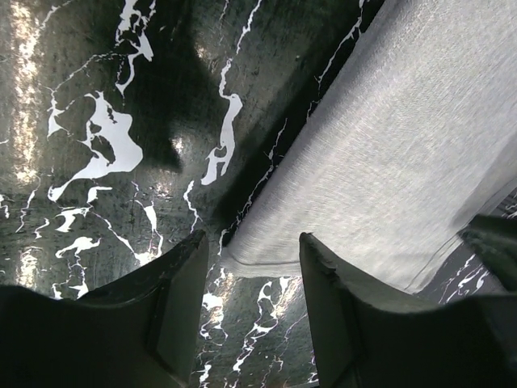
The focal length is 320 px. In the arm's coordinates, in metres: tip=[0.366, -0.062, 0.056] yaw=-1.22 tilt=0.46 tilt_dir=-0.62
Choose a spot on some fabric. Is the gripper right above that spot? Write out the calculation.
Fabric: pixel (405, 151)
Where the gripper would land: (226, 188)
Gap right in the image ≈ 0.113 m
Gap up in the image ≈ 0.012 m
Image right, in the arm's axes = (cos(yaw), sin(yaw)) = (cos(-1.22), sin(-1.22)) = (0.344, -0.939)
Image up, in the arm's axes = (-sin(yaw), cos(yaw)) = (0.939, 0.344)
Move = gap right × image right + gap up × image up = 0.113 × (0.344, -0.939) + 0.012 × (0.939, 0.344) = (0.050, -0.102) m
Goal = tip + move = (0.366, -0.062) + (0.050, -0.102) = (0.416, -0.164) m
Distance to move = √(0.050² + (-0.102)²) = 0.114 m
Lined up (within 0.02 m)? 0.114 ≥ 0.02, so no
